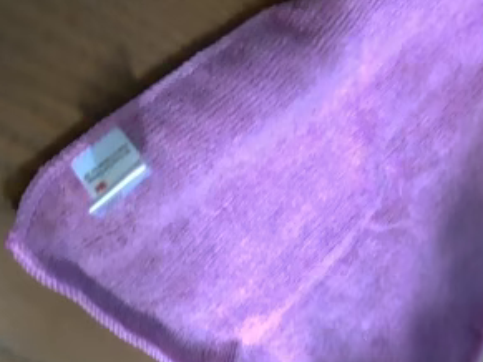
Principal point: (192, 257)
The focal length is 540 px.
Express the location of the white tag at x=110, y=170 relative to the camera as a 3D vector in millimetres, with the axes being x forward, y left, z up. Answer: [183, 29, 29]
